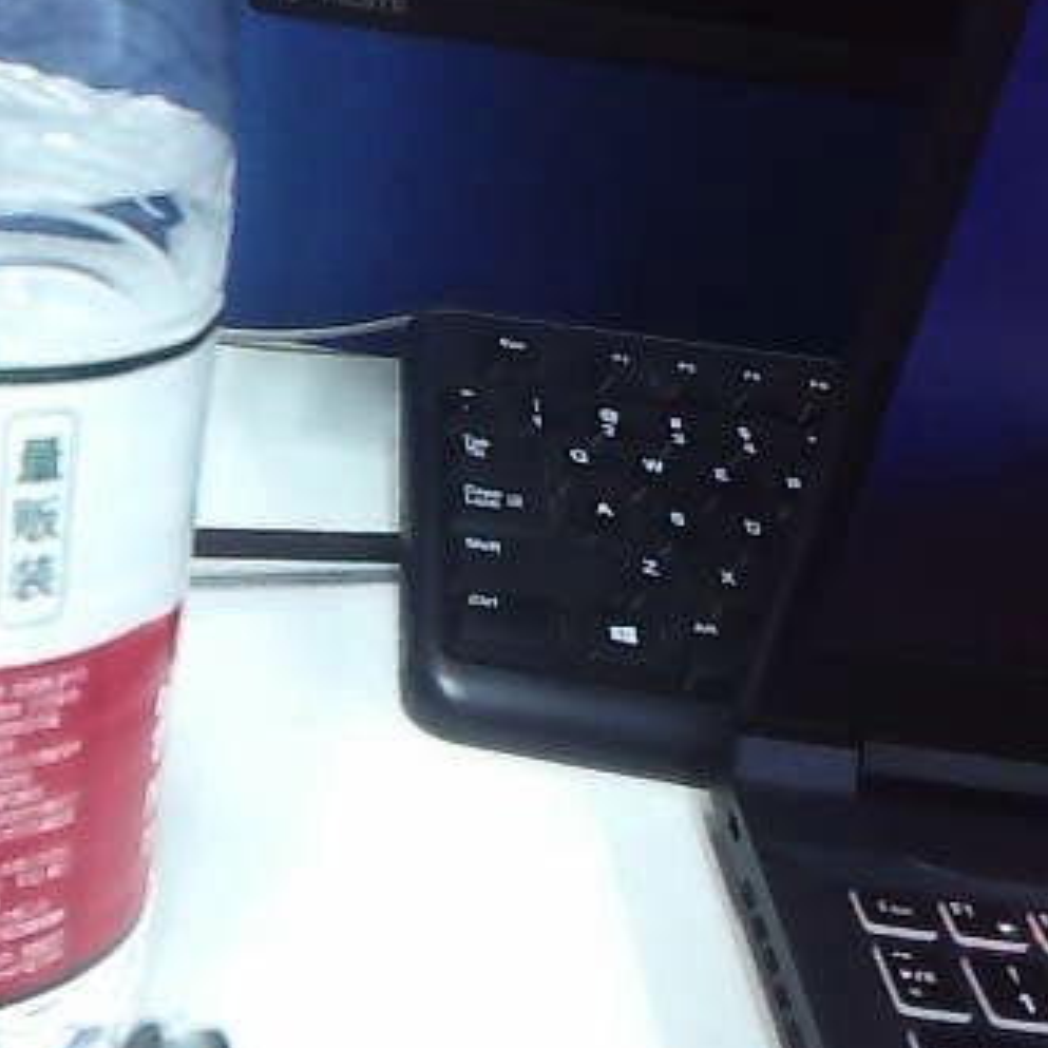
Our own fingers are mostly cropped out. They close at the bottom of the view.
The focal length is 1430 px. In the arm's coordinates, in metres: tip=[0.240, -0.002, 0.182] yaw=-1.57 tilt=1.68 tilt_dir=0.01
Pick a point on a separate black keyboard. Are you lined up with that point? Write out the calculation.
Separate black keyboard: at (622, 527)
Spot straight below the gripper: below the picture
Offset right in the picture ≈ 0.090 m
Offset up in the picture ≈ 0.243 m
Picture right, in the arm's axes = (cos(yaw), sin(yaw)) = (cos(-1.57), sin(-1.57)) = (0.001, -1.000)
Picture up, in the arm's axes = (-sin(yaw), cos(yaw)) = (1.000, 0.001)
Move = offset right × picture right + offset up × picture up = 0.090 × (0.001, -1.000) + 0.243 × (1.000, 0.001) = (0.243, -0.090) m
Goal = tip + move = (0.240, -0.002) + (0.243, -0.090) = (0.483, -0.092) m
Length of the move = √(0.243² + (-0.090)²) = 0.259 m
Lined up (within 0.02 m)? 0.259 ≥ 0.02, so no
